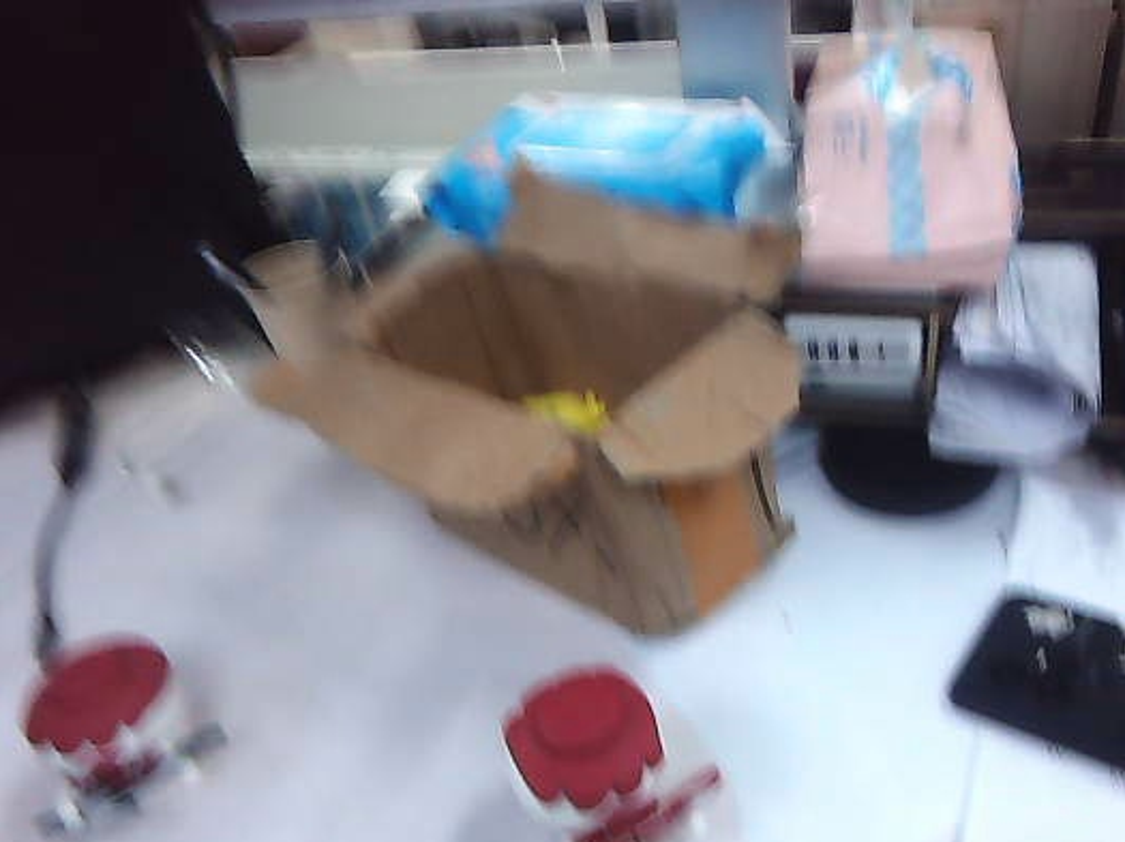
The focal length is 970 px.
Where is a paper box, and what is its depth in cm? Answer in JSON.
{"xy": [643, 519], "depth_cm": 44.3}
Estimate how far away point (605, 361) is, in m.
0.54
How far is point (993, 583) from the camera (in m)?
0.50
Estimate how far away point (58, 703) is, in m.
0.42
